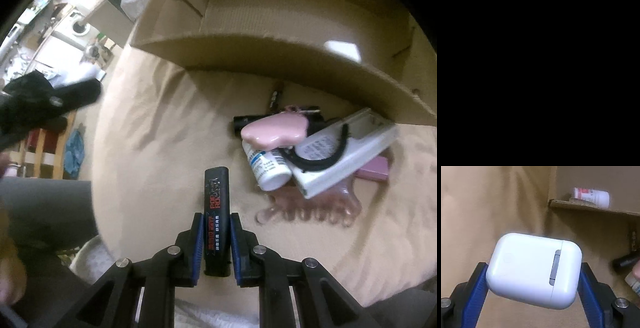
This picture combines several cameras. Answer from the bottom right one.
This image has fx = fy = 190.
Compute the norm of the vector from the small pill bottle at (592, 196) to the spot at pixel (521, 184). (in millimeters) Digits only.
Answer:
98
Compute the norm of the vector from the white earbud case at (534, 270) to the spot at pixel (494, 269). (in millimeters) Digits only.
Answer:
23
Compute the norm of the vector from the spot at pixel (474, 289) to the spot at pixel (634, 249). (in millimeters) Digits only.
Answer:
221
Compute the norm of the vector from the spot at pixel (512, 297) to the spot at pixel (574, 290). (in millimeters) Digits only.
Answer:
35
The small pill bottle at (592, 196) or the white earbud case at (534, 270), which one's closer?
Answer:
white earbud case
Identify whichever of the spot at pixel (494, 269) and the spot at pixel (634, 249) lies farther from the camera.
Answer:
spot at pixel (634, 249)
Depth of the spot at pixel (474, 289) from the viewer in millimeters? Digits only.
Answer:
92
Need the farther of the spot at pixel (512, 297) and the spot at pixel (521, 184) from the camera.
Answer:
spot at pixel (521, 184)
